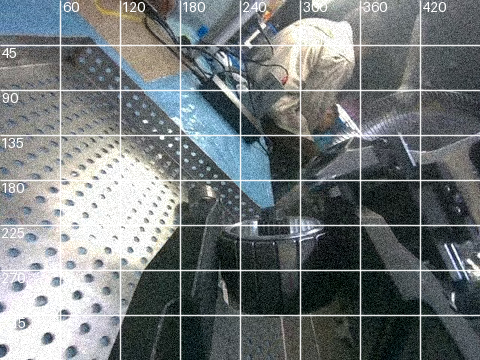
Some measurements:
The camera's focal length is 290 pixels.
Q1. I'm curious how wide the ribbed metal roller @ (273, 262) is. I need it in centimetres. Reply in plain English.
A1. Probably around 3.4 cm.

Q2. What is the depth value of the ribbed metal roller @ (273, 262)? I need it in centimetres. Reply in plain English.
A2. I'd estimate 8.3 cm.

